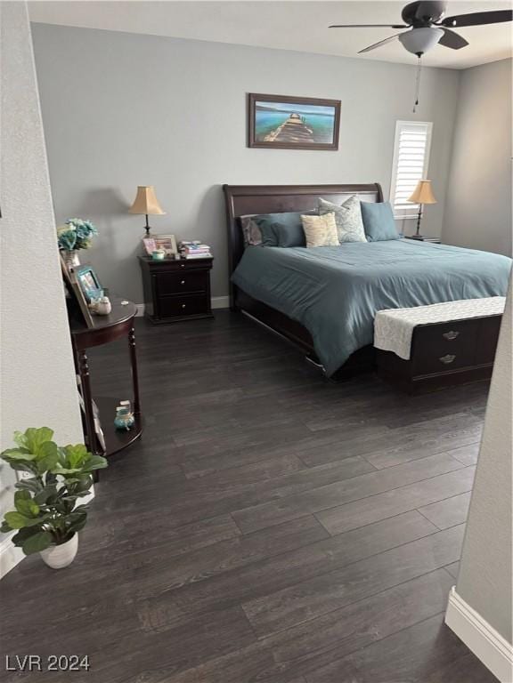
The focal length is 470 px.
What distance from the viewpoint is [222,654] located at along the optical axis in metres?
1.49

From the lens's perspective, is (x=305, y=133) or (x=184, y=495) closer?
(x=184, y=495)

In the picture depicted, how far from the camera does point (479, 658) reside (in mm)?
1489

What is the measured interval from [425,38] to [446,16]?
0.72 m

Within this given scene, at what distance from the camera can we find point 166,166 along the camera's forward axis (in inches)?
189

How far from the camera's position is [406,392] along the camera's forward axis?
3.19 m

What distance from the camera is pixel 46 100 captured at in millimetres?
4227

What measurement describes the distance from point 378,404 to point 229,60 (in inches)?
150

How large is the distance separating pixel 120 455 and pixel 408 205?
5178 mm

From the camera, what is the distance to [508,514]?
1.33 metres

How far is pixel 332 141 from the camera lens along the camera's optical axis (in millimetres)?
5484

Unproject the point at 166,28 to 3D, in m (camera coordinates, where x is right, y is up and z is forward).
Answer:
(-0.80, 2.79, 4.20)

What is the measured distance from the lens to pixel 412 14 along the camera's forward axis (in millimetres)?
3357

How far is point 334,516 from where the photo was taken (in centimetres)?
212

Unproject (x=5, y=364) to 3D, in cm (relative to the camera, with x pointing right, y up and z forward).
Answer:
(-93, -8, 175)

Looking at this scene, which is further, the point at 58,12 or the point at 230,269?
the point at 230,269

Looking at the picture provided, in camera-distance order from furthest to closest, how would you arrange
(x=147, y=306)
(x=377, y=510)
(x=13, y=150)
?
(x=147, y=306) → (x=377, y=510) → (x=13, y=150)

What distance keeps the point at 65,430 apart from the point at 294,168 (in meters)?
4.32

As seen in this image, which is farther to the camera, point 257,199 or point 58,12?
point 257,199

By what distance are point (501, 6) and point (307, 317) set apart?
291 centimetres

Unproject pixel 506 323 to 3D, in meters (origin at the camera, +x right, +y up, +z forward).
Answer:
(0.67, 0.05, 1.27)

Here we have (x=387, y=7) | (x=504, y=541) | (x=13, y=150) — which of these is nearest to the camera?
(x=504, y=541)

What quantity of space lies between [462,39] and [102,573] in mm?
4157
